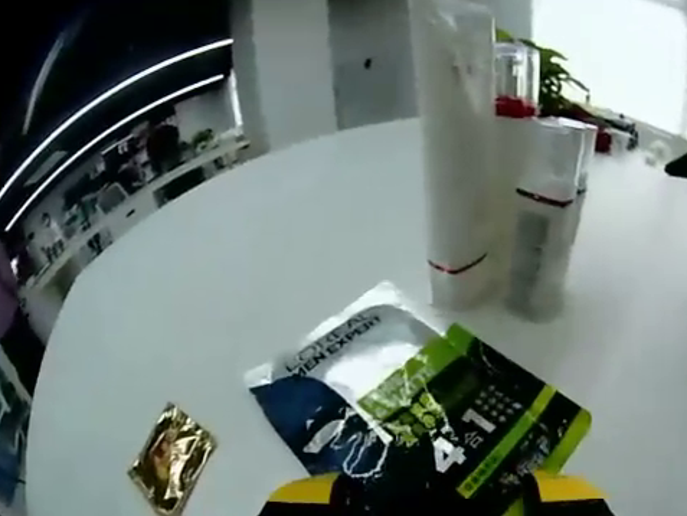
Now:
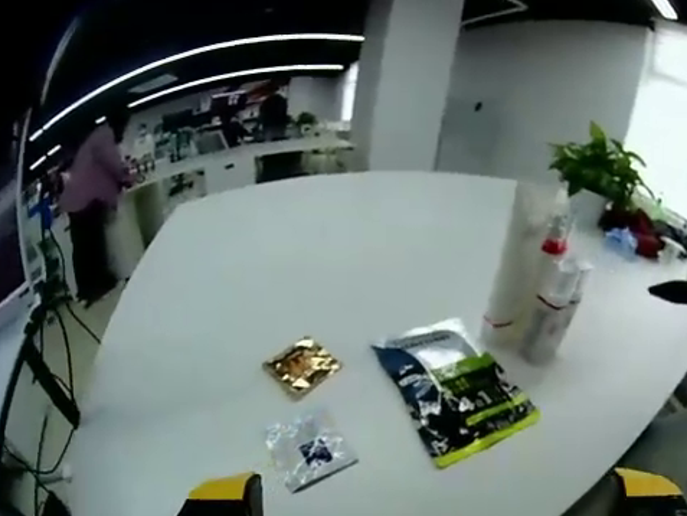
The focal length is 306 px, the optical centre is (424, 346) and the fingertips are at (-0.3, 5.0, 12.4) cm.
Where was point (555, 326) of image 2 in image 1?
[561, 241]
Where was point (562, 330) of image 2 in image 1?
[568, 249]
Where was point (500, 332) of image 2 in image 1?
[466, 280]
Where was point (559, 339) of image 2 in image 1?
[565, 265]
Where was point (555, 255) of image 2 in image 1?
[522, 119]
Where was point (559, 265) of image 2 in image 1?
[542, 124]
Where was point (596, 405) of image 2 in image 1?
[657, 359]
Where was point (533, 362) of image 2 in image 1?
[537, 316]
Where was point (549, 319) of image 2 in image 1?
[552, 228]
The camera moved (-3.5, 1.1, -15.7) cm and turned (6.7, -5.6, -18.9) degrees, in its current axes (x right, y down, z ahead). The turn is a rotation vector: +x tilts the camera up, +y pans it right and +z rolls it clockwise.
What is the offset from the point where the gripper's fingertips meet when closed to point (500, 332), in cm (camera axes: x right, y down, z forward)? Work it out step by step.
Same point in image 1: (466, 280)
Lens distortion: small
Without the rotation = (466, 280) rotated by (-6.7, 5.6, 18.9) degrees = (509, 337)
Shift in x = 509 - 500 = 9 px, too small to triangulate
Depth by eye ≈ 33.3 cm
Right of the camera ≈ 8.4 cm
Down from the camera ≈ -1.6 cm
From the fingertips = (right, down, depth) - fingertips = (8.4, -1.6, 33.3) - (-0.3, 5.0, 12.4) = (8.7, -6.6, 20.9) cm
Between the fingers? no
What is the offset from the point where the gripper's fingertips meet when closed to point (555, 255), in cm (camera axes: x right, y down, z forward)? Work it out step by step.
Same point in image 1: (522, 119)
Lens distortion: too large to triangulate
Depth by eye ≈ 29.1 cm
Right of the camera ≈ 13.7 cm
Down from the camera ≈ -9.6 cm
From the fingertips = (right, down, depth) - fingertips = (13.7, -9.6, 29.1) - (-0.3, 5.0, 12.4) = (14.0, -14.6, 16.7) cm
Between the fingers? no
